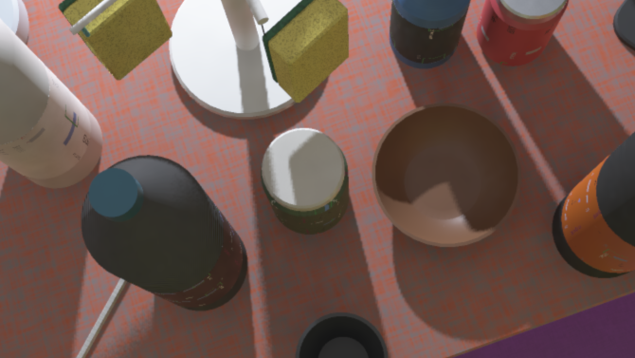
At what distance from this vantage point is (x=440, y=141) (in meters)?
0.84

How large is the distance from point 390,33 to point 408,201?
0.16 meters

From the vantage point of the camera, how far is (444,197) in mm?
831

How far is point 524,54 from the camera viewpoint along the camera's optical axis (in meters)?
0.83

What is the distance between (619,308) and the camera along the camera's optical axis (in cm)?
157.5

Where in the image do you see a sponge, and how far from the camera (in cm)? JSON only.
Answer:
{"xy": [119, 22], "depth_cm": 65.4}

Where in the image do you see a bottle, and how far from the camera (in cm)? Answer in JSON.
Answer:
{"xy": [163, 234], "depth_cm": 56.9}

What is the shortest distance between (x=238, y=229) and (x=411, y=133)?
18.6cm

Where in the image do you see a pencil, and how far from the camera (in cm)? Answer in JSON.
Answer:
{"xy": [96, 329], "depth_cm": 81.4}

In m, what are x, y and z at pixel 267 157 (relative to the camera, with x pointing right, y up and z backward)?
(-0.041, 0.018, -0.732)

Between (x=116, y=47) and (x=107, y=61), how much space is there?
14 millimetres

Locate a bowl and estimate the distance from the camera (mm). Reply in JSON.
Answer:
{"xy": [446, 175], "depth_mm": 836}

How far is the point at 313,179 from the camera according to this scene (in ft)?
2.38

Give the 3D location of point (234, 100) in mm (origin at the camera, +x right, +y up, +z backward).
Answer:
(-80, 76, -852)

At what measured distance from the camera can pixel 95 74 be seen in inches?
34.61

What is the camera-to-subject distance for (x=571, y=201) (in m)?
0.76

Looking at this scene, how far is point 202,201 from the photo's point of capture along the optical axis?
0.60 m
